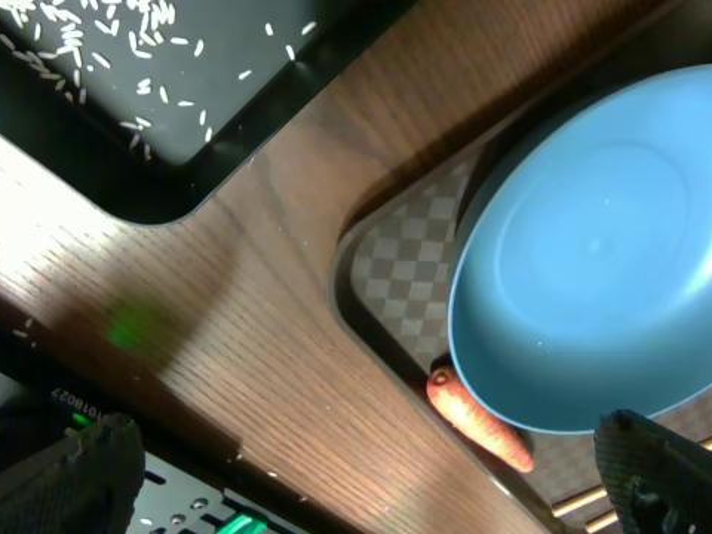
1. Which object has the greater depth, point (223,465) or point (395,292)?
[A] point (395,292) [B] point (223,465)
B
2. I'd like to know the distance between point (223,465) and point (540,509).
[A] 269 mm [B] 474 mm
A
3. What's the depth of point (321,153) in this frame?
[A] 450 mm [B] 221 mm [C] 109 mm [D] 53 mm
B
